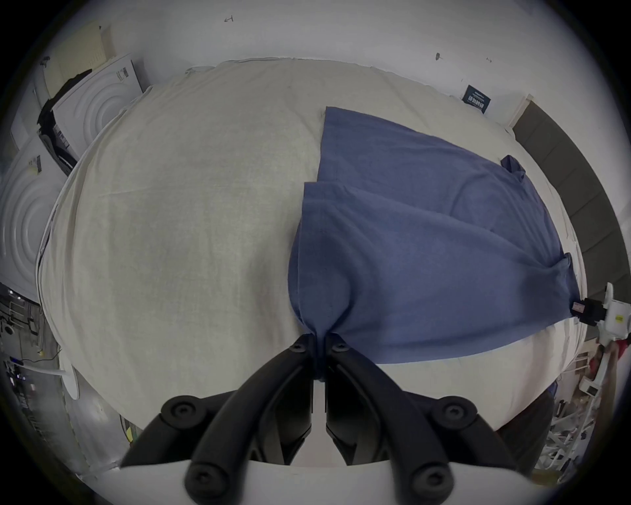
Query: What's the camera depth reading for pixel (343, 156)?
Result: 8.0in
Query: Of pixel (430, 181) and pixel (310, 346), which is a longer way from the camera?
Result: Pixel (430, 181)
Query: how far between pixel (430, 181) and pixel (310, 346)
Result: 9.3in
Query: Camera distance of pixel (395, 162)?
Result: 8.2in
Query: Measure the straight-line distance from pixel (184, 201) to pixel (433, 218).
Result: 10.7in
